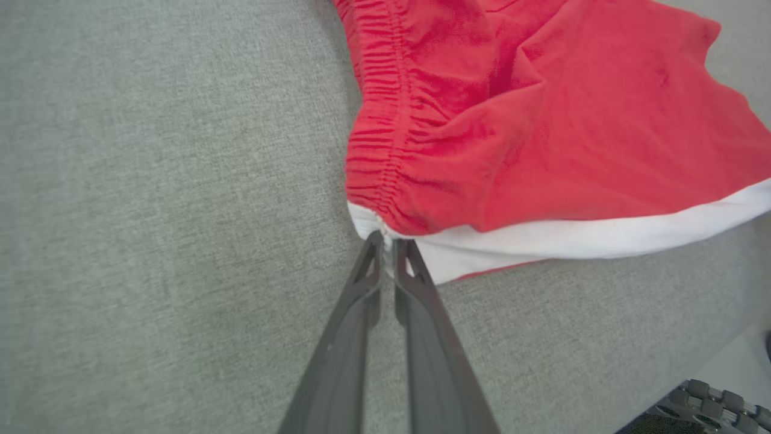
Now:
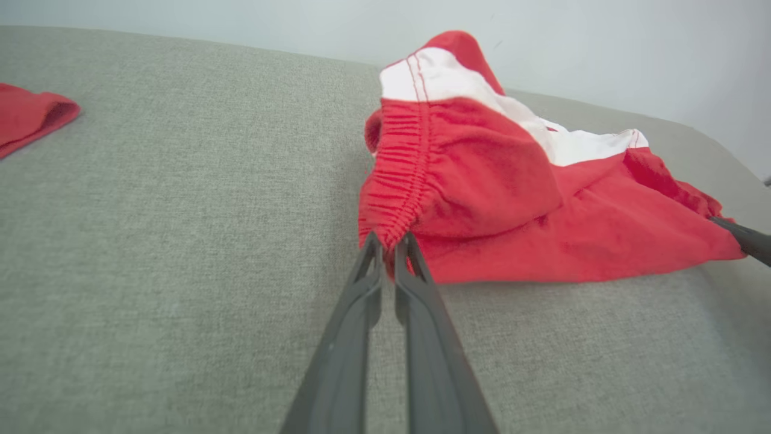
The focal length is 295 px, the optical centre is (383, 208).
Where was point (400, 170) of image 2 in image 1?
moved
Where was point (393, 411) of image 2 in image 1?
[310, 159]
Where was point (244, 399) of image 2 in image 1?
[160, 171]
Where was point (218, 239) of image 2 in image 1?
[102, 53]
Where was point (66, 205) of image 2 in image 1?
out of view
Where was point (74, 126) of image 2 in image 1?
out of view
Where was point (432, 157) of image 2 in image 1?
moved
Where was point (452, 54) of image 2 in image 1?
out of view
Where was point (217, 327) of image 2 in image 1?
[119, 121]
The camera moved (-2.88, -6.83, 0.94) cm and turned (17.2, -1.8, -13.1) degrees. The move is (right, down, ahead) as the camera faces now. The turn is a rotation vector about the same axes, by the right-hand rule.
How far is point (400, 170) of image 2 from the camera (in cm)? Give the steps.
In image 1: it moved, so can't triangulate
Depth ~ 10.5 cm
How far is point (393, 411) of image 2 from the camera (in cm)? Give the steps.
In image 1: (310, 159)
Lens distortion: small
Without the rotation = (310, 159) rotated by (-17.2, 1.8, 13.1) degrees = (323, 234)
Shift in y = 234 - 411 = -177 px
Pixels from centre = 234 - 208 = 26 px
Depth = (focal length * move down - pixels from centre * move ahead) / shift = (295 * (-6.83) - 26 * 0.94) / (-177) = (-2014.85 - 24.44) / (-177) = -2039.29 / (-177) = 11.5 cm
